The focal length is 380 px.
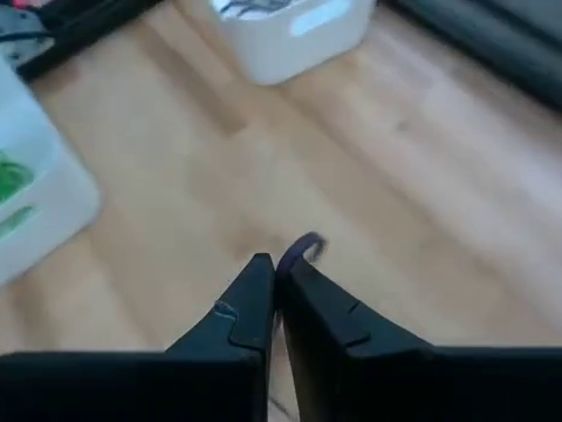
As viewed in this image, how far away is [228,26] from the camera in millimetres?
304

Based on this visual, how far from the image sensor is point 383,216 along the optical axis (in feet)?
0.97

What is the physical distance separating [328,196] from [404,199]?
0.06 metres

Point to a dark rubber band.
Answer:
(305,245)

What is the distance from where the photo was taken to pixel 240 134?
1.096 ft

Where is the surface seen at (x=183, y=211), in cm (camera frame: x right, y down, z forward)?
(-8.0, 0.0, 30.6)

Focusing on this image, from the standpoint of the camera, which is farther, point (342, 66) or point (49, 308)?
point (342, 66)

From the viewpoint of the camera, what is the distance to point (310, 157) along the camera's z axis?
32.0 cm

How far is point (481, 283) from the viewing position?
10.68 inches

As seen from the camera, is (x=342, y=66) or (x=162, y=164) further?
(x=342, y=66)

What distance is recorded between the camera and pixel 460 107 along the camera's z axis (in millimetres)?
332

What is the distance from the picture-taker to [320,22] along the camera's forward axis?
31.2 centimetres

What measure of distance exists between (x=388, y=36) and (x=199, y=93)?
0.19 metres

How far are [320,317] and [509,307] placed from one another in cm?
24.3

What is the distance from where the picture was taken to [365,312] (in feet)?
0.24

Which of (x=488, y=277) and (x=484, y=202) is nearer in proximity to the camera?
(x=488, y=277)

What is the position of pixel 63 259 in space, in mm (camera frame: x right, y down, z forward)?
(-176, 39, 294)
